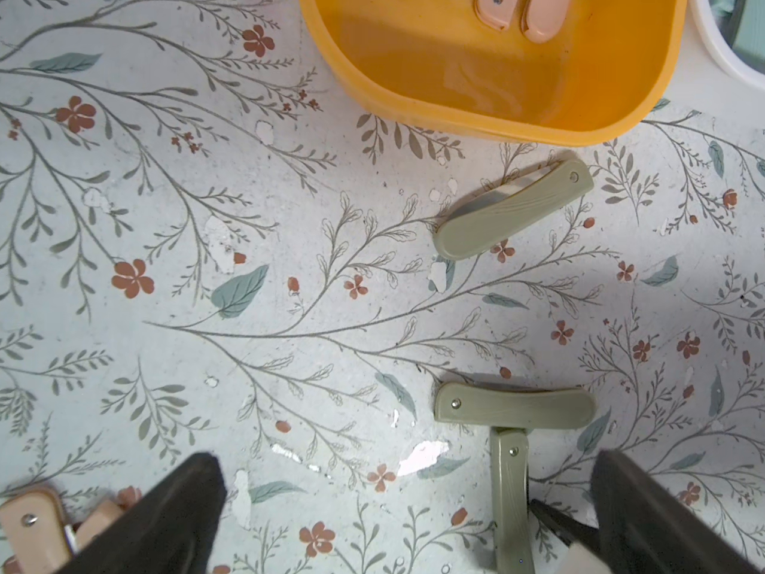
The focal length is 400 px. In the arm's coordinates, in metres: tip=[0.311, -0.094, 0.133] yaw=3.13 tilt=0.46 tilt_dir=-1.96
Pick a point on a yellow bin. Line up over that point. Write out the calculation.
Yellow bin: at (442, 73)
Going straight down, the gripper lands at: (375, 333)
Gap right in the image ≈ 0.037 m
Gap up in the image ≈ 0.133 m
Image right, in the arm's axes = (cos(yaw), sin(yaw)) = (cos(3.13), sin(3.13)) = (-1.000, 0.012)
Image up, in the arm's axes = (-sin(yaw), cos(yaw)) = (-0.012, -1.000)
Move = gap right * image right + gap up * image up = 0.037 * (-1.000, 0.012) + 0.133 * (-0.012, -1.000) = (-0.039, -0.133) m
Goal = tip + move = (0.311, -0.094) + (-0.039, -0.133) = (0.272, -0.227) m
Length of the move = sqrt((-0.039)^2 + (-0.133)^2) = 0.139 m
Lined up already (within 0.02 m)? 0.139 >= 0.02, so no
